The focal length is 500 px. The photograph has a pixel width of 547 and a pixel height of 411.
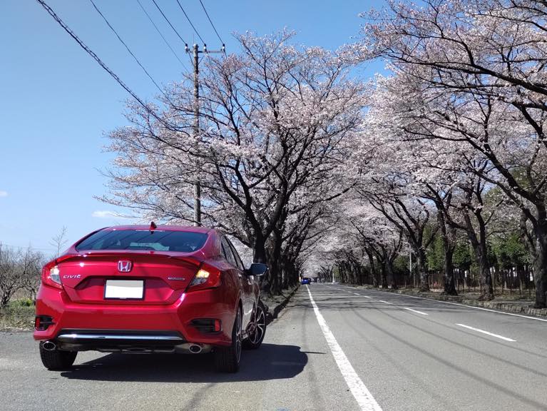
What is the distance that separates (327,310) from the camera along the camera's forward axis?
56.4ft

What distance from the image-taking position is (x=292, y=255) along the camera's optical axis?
47.8m

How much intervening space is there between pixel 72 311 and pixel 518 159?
21618 mm

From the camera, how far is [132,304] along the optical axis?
4840 millimetres

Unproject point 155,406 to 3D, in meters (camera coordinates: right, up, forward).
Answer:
(-1.01, -1.72, 4.26)

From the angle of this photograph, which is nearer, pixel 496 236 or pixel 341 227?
pixel 496 236

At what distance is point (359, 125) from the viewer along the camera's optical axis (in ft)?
67.1

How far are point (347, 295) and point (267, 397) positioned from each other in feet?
89.6

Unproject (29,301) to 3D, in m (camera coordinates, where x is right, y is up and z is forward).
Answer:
(-9.30, -3.66, 18.97)

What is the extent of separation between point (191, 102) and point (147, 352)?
1540cm

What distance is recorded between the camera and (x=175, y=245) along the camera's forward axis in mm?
5504

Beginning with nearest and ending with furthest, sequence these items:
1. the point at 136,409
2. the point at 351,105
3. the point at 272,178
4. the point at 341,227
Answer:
the point at 136,409
the point at 351,105
the point at 272,178
the point at 341,227

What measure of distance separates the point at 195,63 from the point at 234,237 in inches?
574

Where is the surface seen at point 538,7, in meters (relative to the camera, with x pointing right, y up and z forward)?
(5.89, 4.39, 11.05)

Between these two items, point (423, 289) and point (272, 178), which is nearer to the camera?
point (272, 178)

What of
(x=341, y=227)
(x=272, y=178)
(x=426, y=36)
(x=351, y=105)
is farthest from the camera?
(x=341, y=227)

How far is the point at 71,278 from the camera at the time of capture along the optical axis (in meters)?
4.94

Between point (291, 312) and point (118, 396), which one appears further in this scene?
point (291, 312)

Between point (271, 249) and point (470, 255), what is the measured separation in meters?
29.2

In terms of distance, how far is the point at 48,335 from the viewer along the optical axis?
487cm

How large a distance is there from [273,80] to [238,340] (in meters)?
15.7

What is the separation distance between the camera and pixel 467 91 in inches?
524

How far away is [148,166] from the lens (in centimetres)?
2203
